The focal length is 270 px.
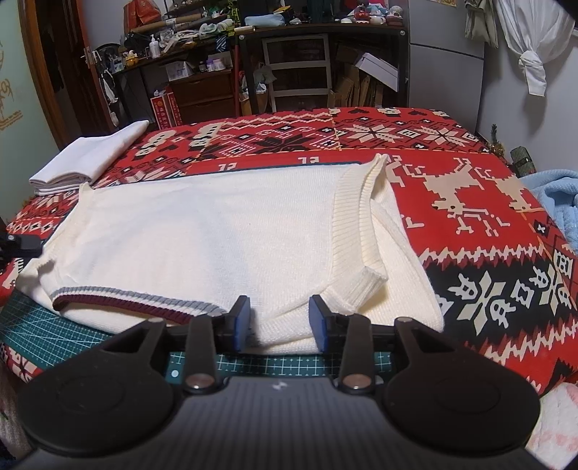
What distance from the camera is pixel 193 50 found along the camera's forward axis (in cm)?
148.8

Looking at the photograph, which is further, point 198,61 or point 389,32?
point 198,61

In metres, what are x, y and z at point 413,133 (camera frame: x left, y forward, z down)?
(-0.226, 0.385, -0.174)

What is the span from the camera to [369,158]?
0.332m

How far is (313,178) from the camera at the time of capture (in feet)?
0.878

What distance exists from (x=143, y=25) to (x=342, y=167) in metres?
2.215

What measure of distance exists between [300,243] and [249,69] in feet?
5.247

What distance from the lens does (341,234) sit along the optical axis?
205 millimetres

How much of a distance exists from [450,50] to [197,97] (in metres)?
1.682

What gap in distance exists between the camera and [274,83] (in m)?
1.706

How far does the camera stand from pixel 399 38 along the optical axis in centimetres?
108.1

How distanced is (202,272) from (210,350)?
0.139 m

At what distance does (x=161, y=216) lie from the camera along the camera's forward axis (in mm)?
265

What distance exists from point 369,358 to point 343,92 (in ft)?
5.844

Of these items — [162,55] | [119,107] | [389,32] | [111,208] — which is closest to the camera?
[111,208]

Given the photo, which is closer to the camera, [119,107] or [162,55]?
[162,55]

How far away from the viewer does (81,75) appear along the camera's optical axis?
5.020ft

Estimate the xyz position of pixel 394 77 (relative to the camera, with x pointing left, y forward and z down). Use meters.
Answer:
(-0.685, 1.279, -0.947)

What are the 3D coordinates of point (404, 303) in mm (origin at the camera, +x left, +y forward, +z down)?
(-82, 158, 43)

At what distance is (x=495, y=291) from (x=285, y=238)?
0.182 m

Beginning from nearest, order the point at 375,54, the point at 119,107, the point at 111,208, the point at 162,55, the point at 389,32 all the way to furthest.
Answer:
the point at 111,208, the point at 389,32, the point at 375,54, the point at 162,55, the point at 119,107

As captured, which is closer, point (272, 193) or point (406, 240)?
point (406, 240)

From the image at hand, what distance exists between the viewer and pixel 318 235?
0.696 ft
